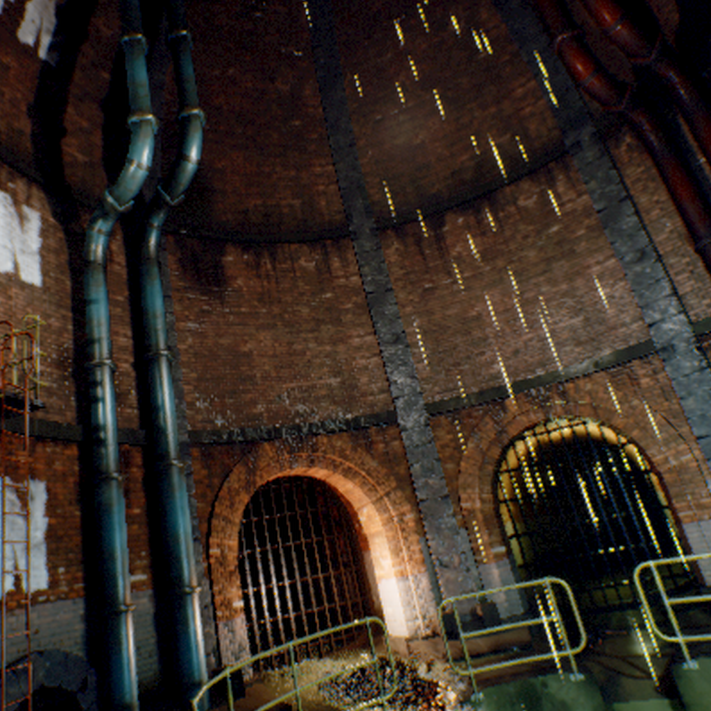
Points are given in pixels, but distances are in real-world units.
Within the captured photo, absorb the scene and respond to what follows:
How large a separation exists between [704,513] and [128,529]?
1034 centimetres

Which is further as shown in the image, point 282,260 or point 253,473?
point 282,260

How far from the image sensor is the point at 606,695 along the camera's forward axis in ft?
28.8

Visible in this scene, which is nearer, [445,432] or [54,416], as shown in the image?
[54,416]

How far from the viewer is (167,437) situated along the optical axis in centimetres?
1029

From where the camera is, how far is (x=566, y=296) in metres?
13.2

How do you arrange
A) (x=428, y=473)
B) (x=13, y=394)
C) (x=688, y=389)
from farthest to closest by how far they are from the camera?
(x=428, y=473) → (x=688, y=389) → (x=13, y=394)

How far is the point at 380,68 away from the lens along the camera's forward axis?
1520 centimetres

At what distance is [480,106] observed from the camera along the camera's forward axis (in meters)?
14.8

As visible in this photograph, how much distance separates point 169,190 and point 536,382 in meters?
8.80

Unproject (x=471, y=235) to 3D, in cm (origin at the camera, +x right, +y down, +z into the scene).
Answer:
(279, -298, 1444)

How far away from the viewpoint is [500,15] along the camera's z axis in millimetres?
14026

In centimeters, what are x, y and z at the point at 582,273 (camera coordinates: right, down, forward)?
(491, -183, 1312)

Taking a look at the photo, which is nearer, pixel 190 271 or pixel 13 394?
pixel 13 394

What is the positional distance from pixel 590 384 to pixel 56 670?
35.7 feet

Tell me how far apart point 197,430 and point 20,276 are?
434 cm

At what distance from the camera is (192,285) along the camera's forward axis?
1268 cm

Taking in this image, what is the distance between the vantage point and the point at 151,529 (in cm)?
997

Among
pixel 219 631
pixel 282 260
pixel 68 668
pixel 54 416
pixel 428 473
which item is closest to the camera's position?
pixel 68 668

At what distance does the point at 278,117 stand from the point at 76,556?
11.7 m

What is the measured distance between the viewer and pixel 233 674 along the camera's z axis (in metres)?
9.50

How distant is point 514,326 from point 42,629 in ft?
35.7

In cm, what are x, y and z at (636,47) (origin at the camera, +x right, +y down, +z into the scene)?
(492, -548, 1059)
